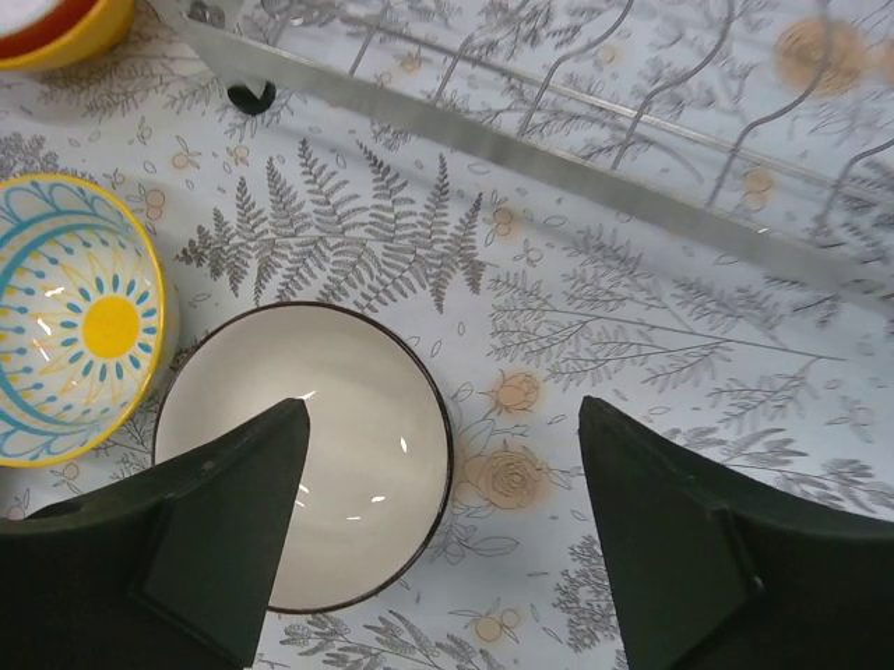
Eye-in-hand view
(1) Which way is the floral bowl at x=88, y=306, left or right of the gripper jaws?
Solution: Left
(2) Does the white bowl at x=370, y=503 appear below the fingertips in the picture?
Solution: Yes
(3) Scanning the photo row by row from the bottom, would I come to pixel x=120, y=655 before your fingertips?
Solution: Yes
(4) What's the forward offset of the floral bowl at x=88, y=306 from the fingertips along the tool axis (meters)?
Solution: 0.106 meters
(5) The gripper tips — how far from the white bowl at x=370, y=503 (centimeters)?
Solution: 12.3 centimeters
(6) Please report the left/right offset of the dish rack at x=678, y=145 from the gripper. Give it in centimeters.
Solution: Right: 10.8 centimeters
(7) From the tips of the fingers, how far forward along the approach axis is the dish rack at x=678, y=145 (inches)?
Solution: 6.0 inches
